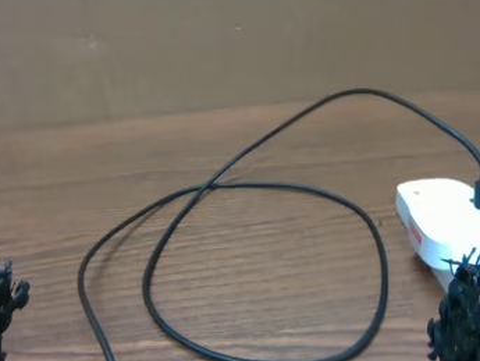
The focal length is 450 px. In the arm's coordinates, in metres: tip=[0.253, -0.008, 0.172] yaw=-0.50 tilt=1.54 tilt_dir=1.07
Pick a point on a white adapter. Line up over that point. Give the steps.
White adapter: pixel (452, 227)
Where the gripper would land: below the picture
Gap right in the picture ≈ 0.131 m
Gap up in the picture ≈ 0.165 m
Picture right, in the arm's axes = (cos(yaw), sin(yaw)) = (cos(-0.50), sin(-0.50)) = (0.878, -0.479)
Picture up, in the arm's axes = (-sin(yaw), cos(yaw)) = (0.479, 0.878)
Move = gap right × picture right + gap up × picture up = 0.131 × (0.878, -0.479) + 0.165 × (0.479, 0.878) = (0.194, 0.082) m
Target = tip + move = (0.253, -0.008) + (0.194, 0.082) = (0.447, 0.074) m
Distance to move = √(0.194² + 0.082²) = 0.211 m
Already lined up (within 0.02 m)? 0.211 ≥ 0.02, so no
